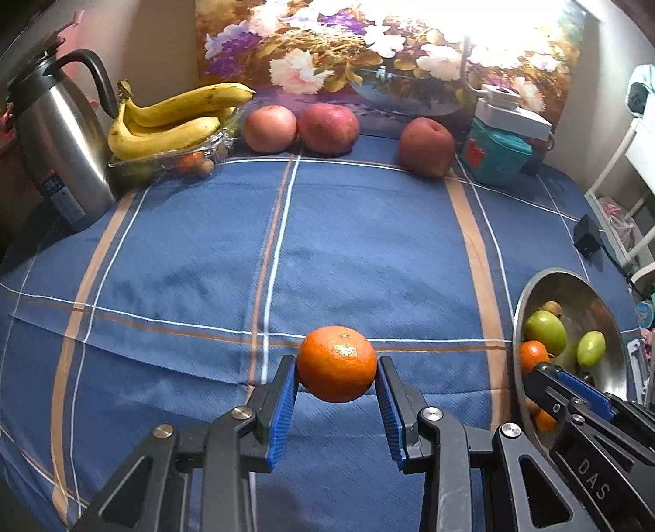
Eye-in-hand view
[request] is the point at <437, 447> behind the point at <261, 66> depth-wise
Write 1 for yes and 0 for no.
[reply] 0
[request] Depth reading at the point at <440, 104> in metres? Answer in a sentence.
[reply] It's about 0.323 m away.
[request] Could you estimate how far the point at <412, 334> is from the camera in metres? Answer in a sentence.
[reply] It's 0.210 m away.
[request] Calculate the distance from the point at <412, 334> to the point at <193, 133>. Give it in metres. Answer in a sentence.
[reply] I'd say 0.325 m.
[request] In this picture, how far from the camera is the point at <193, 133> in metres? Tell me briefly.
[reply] Maybe 0.267 m.
